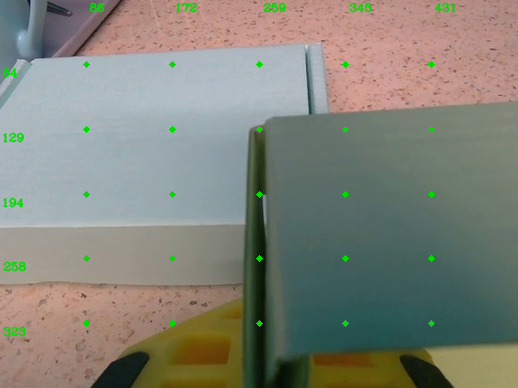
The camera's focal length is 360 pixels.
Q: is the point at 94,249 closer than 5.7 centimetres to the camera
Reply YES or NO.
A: NO.
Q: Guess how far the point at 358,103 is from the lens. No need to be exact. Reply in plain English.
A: 20 centimetres, roughly.
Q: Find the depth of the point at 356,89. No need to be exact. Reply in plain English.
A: It's roughly 21 centimetres from the lens.
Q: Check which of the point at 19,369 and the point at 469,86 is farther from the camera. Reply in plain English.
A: That's the point at 469,86.
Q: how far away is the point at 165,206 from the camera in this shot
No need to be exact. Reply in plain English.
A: I'd estimate 12 centimetres.
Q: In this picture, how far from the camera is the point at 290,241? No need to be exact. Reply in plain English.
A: I'd estimate 6 centimetres.
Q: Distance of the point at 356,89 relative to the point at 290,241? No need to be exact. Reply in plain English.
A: My estimate is 18 centimetres.
